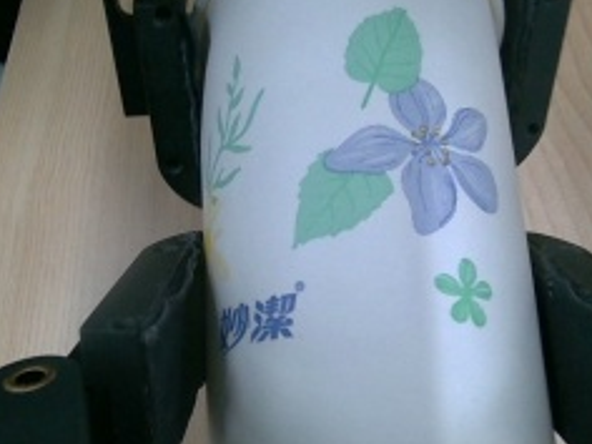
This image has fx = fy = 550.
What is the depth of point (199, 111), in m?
0.09
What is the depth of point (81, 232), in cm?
20.0
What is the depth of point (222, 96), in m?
0.08
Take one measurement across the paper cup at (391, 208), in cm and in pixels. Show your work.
Physical span: about 4.4 cm
Edges: (204, 216), (517, 204)
Span in the image = sqrt((517 - 204)^2 + (216 - 204)^2) = 313 px
